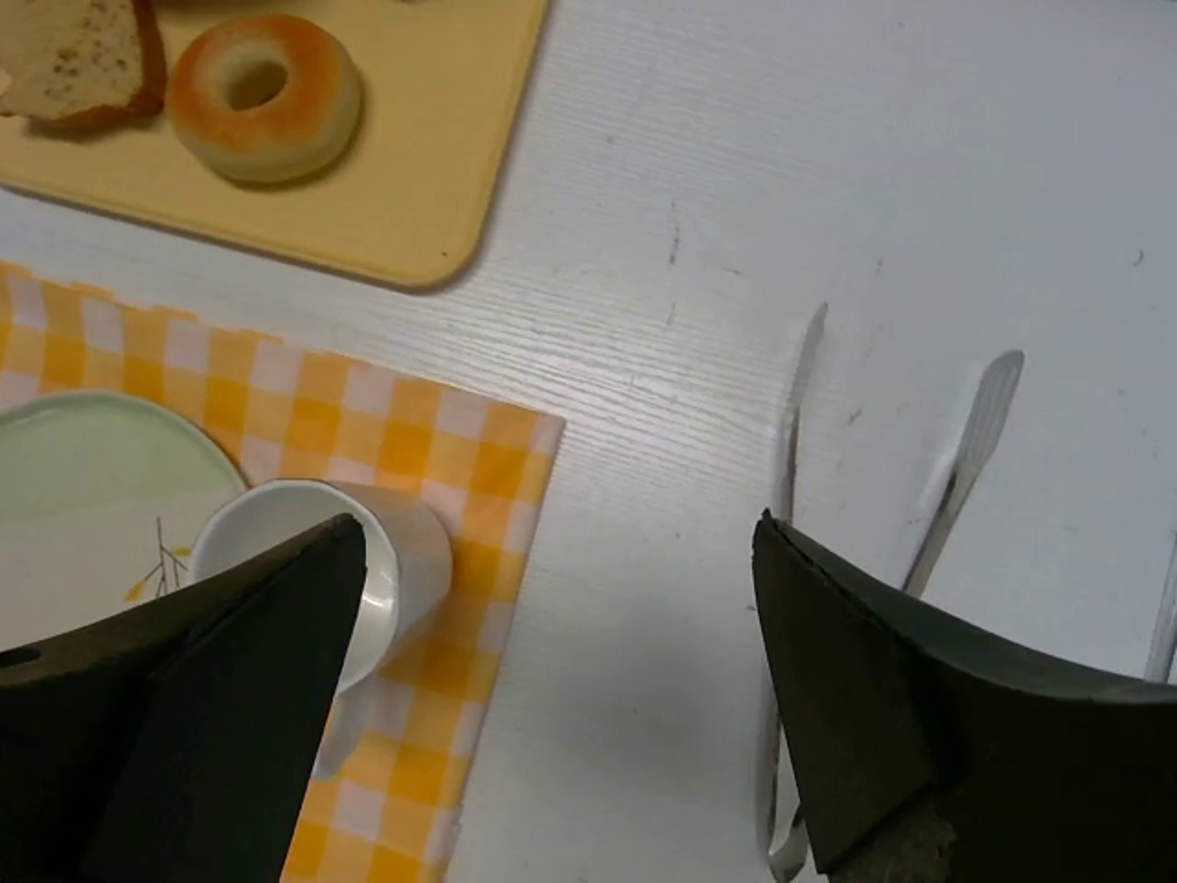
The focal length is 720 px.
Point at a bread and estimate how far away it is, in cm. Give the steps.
Location: (263, 91)
Opposite edges: (168, 98), (361, 98)
Apparent size = 361 - 168 = 193 px
True size: about 9.5 cm
Distance = focal length * true size / apparent size = 720 * 9.5 / 193 = 35.4 cm
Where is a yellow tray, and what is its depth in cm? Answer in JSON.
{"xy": [394, 216], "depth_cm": 38.6}
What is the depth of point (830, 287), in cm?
37.0
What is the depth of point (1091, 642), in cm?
35.1
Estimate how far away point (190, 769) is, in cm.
8.4
